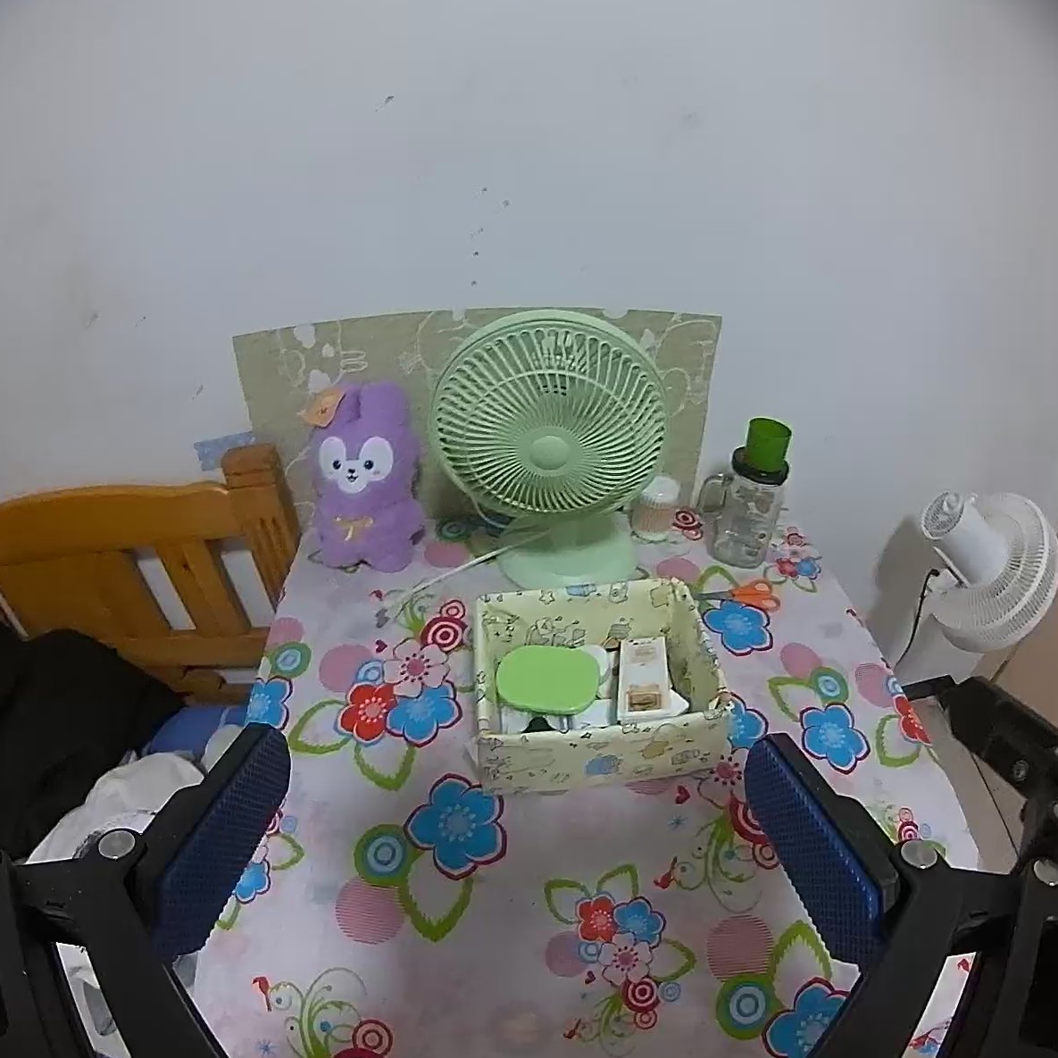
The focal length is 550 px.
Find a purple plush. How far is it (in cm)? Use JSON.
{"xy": [366, 454], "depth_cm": 60.2}
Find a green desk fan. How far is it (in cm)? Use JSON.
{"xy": [550, 413], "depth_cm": 43.6}
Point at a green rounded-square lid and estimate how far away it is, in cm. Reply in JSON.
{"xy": [540, 679], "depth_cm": 48.2}
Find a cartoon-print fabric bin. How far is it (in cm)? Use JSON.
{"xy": [579, 615], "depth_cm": 50.8}
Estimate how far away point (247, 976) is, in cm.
30.4
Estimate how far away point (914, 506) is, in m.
0.815
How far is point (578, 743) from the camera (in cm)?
38.7
